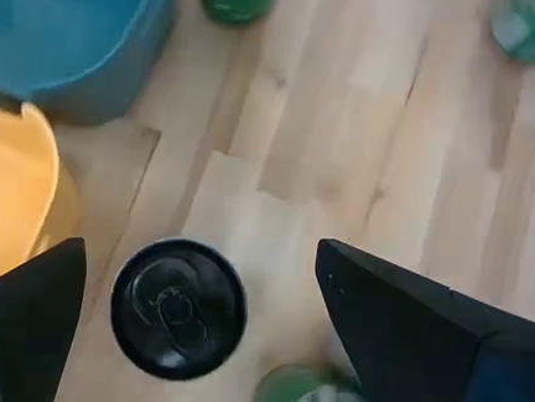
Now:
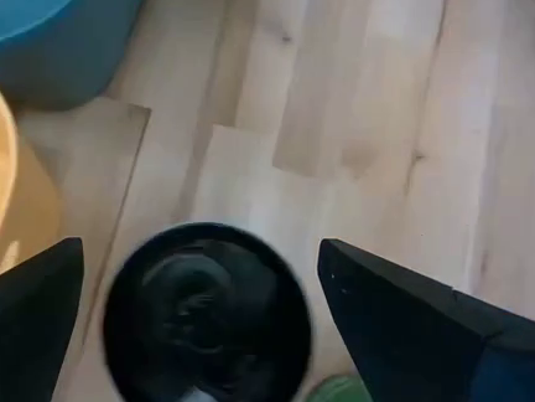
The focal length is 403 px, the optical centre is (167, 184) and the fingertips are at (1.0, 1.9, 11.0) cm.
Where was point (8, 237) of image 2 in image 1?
[44, 232]
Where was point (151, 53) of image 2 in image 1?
[166, 84]
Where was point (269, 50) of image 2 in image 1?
[265, 90]
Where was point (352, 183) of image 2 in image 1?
[322, 209]
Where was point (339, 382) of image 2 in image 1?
[293, 369]
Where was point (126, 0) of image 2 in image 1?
[151, 43]
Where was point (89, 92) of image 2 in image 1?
[111, 114]
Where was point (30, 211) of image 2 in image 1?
[59, 211]
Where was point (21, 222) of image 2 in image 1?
[54, 220]
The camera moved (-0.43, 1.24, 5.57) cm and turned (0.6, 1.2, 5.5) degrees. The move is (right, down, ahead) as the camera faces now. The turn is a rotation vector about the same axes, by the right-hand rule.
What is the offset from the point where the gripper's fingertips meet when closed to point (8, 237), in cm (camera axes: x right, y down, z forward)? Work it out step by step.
In image 1: (44, 232)
Lens distortion: small
Without the rotation = (44, 232) rotated by (-0.6, -1.2, -5.5) degrees = (40, 249)
Parallax in x = 40 - 8 = 32 px
Pixels from centre = 40 - 167 = -127 px
Depth = (focal length * move right - pixels from centre * move ahead) / parallax = (403 * (-0.43) - (-127) * 5.57) / 32 = (-173.29 - (-707.39)) / 32 = 534.1 / 32 = 16.7 cm
Right of the camera = (x - centre x) * depth / focal length = (8 - 167) * 16.7 / 403 = -6.6 cm
Down from the camera = (y - centre y) * depth / focal length = (237 - 184) * 16.7 / 403 = 2.2 cm
From the fingertips = (right, down, depth) - fingertips = (-6.6, 2.2, 16.7) - (1.0, 1.9, 11.0) = (-7.6, 0.3, 5.7) cm
Between the fingers? no
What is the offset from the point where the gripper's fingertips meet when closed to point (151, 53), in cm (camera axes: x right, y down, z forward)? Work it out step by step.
In image 1: (166, 84)
Lens distortion: small
Without the rotation = (166, 84) rotated by (-0.6, -1.2, -5.5) degrees = (148, 89)
Parallax in y = 89 - 53 = 36 px
Pixels from centre = 89 - 184 = -95 px
Depth = (focal length * move down - pixels from centre * move ahead) / parallax = (403 * 1.24 - (-95) * 5.57) / 36 = (499.72 - (-529.15)) / 36 = 1028.87 / 36 = 28.6 cm
Right of the camera = (x - centre x) * depth / focal length = (151 - 167) * 28.6 / 403 = -1.1 cm
Down from the camera = (y - centre y) * depth / focal length = (53 - 184) * 28.6 / 403 = -9.3 cm
From the fingertips = (right, down, depth) - fingertips = (-1.1, -9.3, 28.6) - (1.0, 1.9, 11.0) = (-2.1, -11.2, 17.6) cm
Between the fingers? no
